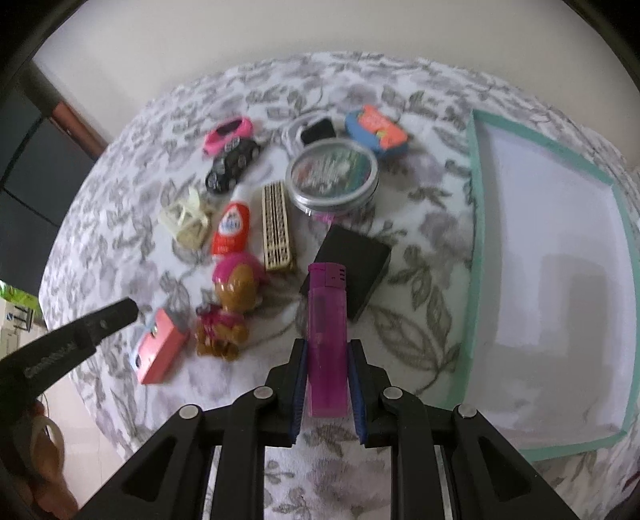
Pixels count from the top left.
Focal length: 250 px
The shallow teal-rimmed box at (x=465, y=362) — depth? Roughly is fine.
The range from the camera to the shallow teal-rimmed box at (x=465, y=362) is 12 cm.
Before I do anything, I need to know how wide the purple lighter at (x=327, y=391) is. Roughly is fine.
The purple lighter at (x=327, y=391) is roughly 2 cm across.
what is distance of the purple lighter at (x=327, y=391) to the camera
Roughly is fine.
The distance between the lens and the purple lighter at (x=327, y=391) is 11 cm.
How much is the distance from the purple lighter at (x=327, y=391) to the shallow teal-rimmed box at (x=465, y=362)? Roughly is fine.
The shallow teal-rimmed box at (x=465, y=362) lies at a distance from the purple lighter at (x=327, y=391) of about 8 cm.
